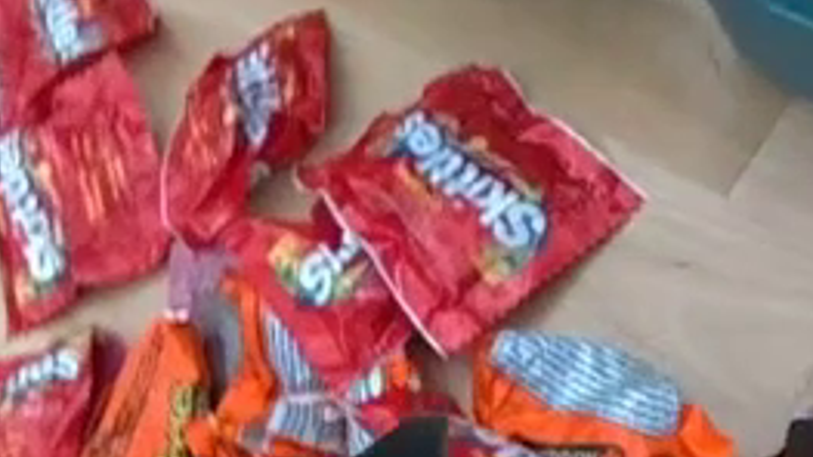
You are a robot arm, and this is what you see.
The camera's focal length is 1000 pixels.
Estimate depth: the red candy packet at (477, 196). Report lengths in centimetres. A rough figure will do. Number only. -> 28
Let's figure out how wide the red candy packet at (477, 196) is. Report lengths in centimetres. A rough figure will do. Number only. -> 7
